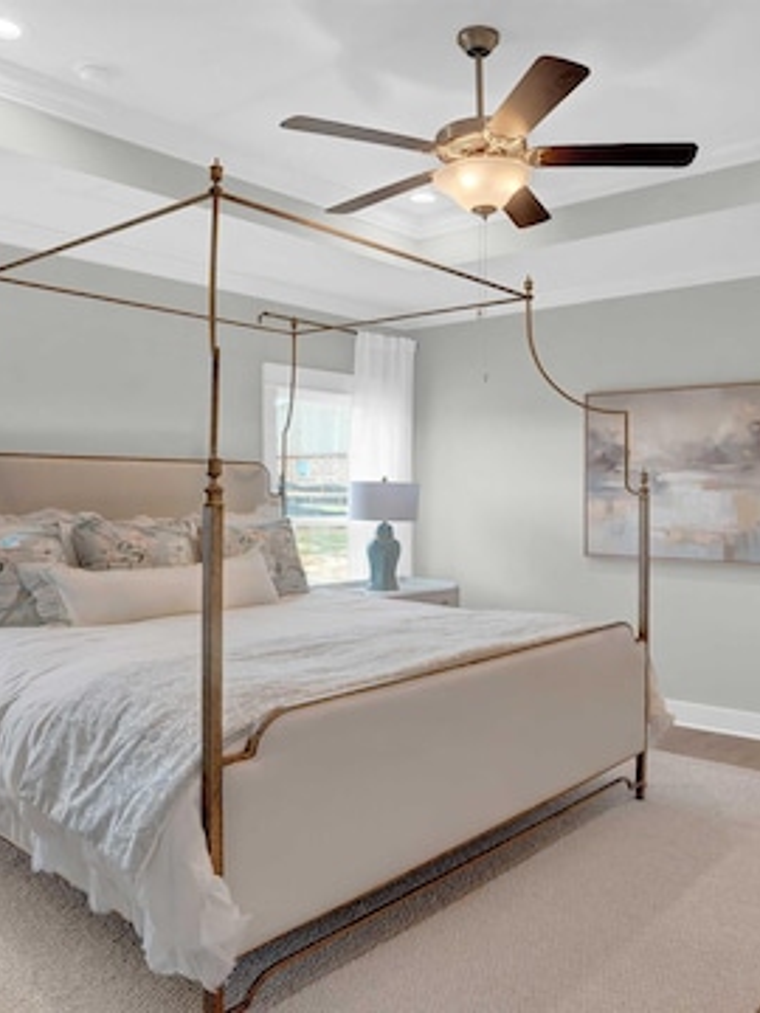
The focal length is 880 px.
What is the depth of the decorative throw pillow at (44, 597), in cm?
330.5
